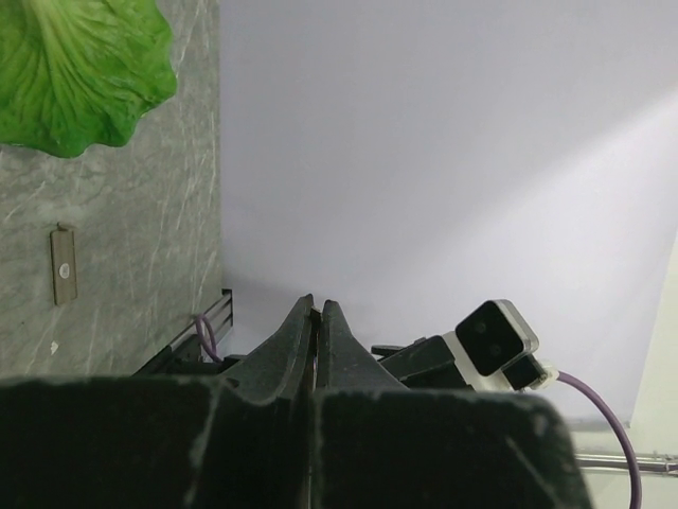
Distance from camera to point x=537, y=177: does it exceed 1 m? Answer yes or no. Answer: no
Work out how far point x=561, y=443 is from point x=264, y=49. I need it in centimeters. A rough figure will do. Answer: approx. 78 cm
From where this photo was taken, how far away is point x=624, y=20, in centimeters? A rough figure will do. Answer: approx. 67 cm
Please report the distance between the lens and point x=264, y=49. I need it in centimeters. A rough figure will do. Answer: approx. 70 cm
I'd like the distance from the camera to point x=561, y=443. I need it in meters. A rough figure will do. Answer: approx. 0.03 m
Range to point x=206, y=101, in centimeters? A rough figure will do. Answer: approx. 62 cm
